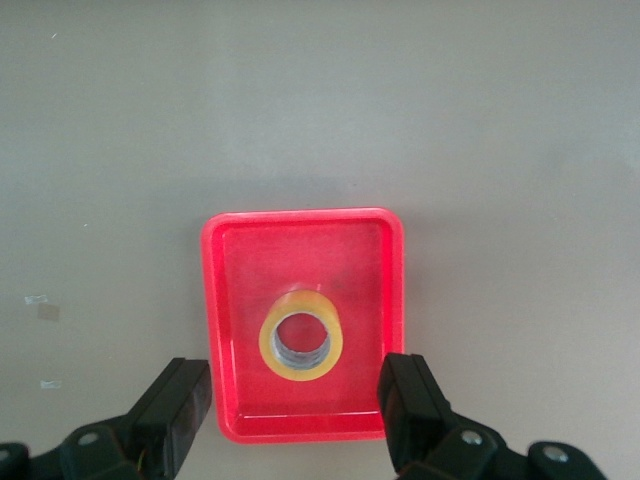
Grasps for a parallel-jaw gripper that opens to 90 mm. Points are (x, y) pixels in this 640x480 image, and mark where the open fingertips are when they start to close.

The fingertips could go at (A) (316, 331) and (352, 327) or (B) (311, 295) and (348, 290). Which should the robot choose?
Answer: A

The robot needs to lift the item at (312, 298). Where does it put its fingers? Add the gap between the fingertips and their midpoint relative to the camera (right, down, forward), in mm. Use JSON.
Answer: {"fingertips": [[255, 325], [284, 330]], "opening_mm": 41, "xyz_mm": [-73, 120, 539]}

